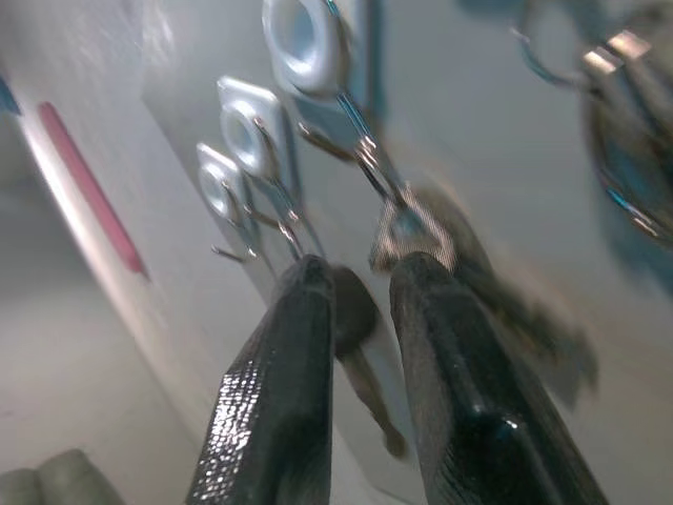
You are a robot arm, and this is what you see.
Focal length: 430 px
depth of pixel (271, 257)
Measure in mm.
208 mm
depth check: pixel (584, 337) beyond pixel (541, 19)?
yes
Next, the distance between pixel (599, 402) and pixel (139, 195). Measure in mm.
386 mm
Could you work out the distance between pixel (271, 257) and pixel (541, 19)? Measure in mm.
158 mm
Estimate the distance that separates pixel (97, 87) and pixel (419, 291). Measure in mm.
352 mm
